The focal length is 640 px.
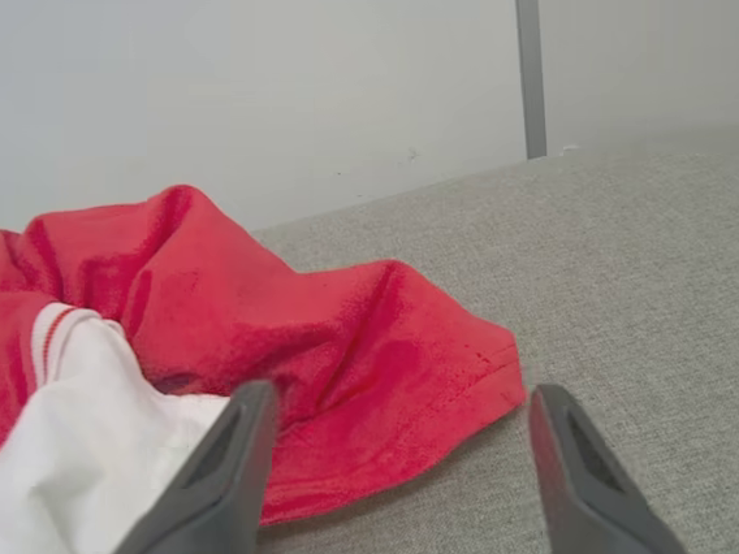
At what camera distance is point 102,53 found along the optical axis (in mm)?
468

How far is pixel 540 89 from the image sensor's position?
573 millimetres

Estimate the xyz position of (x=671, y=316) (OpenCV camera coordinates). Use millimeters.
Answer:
(111, 15, 231)

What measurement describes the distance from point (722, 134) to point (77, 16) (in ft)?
1.41

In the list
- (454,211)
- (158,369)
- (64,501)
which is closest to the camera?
(64,501)

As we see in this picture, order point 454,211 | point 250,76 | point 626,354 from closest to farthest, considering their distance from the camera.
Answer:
1. point 626,354
2. point 454,211
3. point 250,76

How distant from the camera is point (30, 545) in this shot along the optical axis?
13.0 centimetres

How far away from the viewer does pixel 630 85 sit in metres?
0.59

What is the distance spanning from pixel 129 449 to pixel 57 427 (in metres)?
0.02

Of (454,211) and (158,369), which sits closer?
(158,369)

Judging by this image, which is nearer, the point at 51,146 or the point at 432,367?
the point at 432,367

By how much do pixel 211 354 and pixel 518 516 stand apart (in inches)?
3.80

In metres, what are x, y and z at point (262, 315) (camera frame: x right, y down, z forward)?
(-0.031, 0.011, 0.185)

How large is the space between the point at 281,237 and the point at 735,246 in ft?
0.74

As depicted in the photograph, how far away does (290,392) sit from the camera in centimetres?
18.8

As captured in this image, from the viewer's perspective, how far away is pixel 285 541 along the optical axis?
7.30 inches

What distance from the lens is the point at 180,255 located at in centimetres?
19.1

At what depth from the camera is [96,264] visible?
0.20m

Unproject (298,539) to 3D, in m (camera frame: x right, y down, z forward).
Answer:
(-0.021, 0.076, 0.185)

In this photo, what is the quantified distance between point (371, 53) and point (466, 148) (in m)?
0.12

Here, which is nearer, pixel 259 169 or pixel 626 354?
pixel 626 354

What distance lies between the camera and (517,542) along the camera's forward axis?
0.561ft
